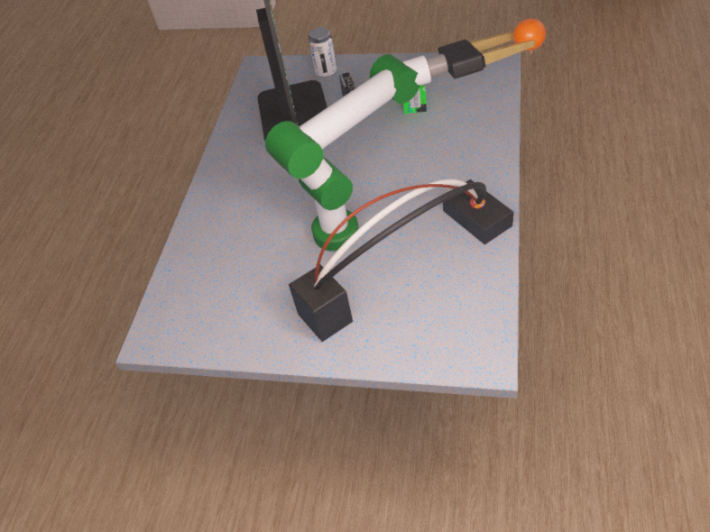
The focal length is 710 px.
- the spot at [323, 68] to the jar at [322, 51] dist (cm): 5
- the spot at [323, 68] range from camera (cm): 185
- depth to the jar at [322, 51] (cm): 182
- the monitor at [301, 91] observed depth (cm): 183
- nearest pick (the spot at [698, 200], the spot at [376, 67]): spot at [376, 67]
